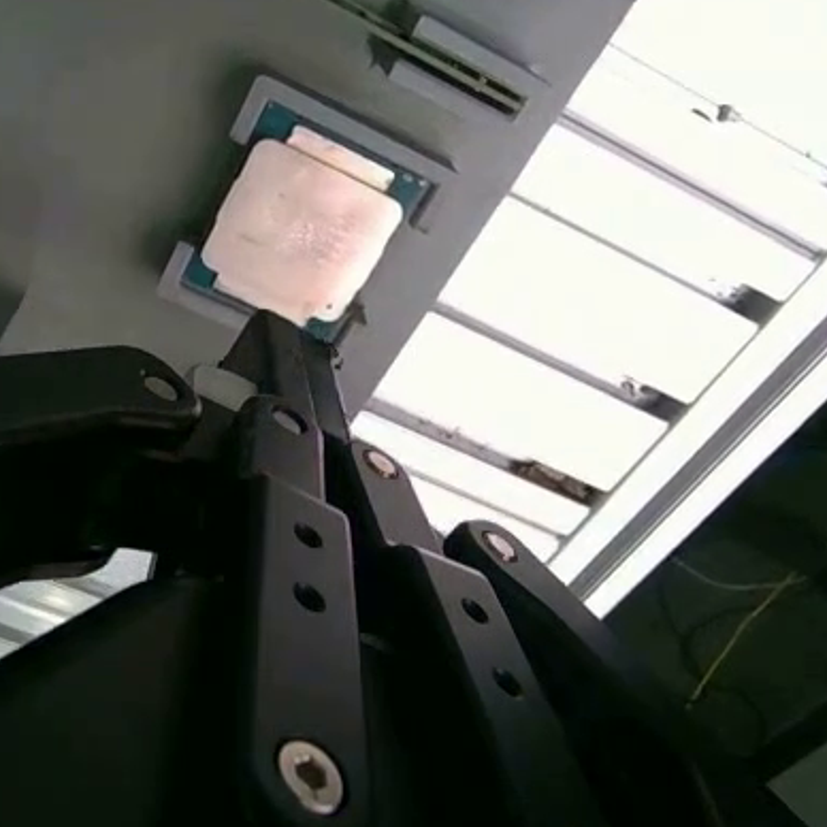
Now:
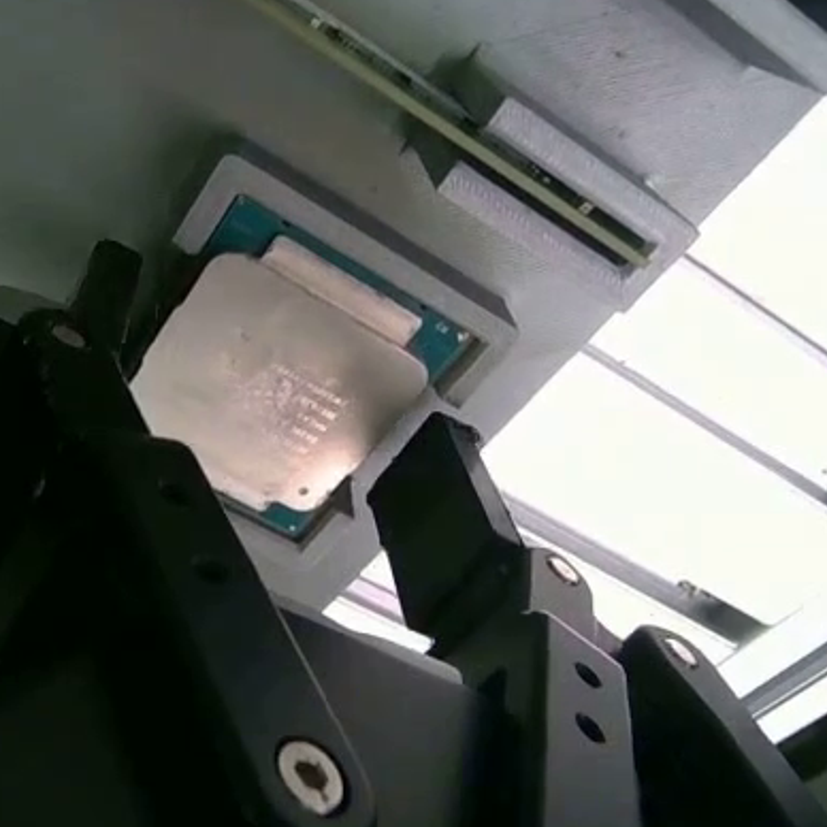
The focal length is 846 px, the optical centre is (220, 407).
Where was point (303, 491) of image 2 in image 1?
[329, 306]
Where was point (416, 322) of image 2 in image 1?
[390, 175]
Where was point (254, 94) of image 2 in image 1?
[273, 38]
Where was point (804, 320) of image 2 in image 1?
[668, 160]
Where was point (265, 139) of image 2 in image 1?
[282, 67]
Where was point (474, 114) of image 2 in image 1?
[407, 29]
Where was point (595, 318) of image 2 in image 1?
[516, 168]
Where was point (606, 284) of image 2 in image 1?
[502, 127]
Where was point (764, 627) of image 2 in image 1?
[685, 409]
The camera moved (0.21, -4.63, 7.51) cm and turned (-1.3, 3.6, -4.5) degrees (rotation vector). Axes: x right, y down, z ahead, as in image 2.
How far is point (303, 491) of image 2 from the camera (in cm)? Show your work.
Match in image 1: (329, 306)
Lens distortion: small
Corrected for the turn = (329, 306) rotated by (1.3, -3.6, 4.5) degrees = (284, 294)
Shift in y = 294 - 491 = -197 px
Pixels from centre = 294 - 407 = -113 px
Depth = (focal length · move down - pixels from centre · move ahead) / shift = (846 · (-4.63) - (-113) · 7.51) / (-197) = (-3916.98 - (-848.63)) / (-197) = -3068.35 / (-197) = 15.6 cm
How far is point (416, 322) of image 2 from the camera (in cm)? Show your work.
Match in image 1: (390, 175)
Lens distortion: small
Corrected for the turn = (390, 175) rotated by (1.3, -3.6, 4.5) degrees = (355, 169)
Shift in y = 169 - 322 = -153 px
Pixels from centre = 169 - 407 = -238 px
Depth = (focal length · move down - pixels from centre · move ahead) / shift = (846 · (-4.63) - (-238) · 7.51) / (-153) = (-3916.98 - (-1787.38)) / (-153) = -2129.6 / (-153) = 13.9 cm
